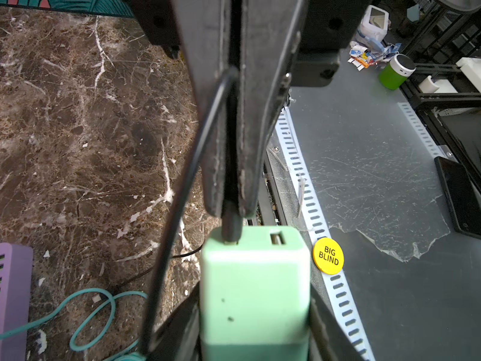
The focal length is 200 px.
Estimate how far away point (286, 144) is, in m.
0.40
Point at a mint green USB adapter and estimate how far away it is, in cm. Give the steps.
Location: (255, 290)
Endpoints: (200, 293), (309, 293)
Span in pixels = 309 − 200 = 109 px
Real span ≈ 3.8 cm
Depth = focal length × real span / span in pixels = 200 × 3.8 / 109 = 7.0 cm
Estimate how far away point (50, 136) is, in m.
0.31
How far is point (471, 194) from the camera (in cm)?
44.6
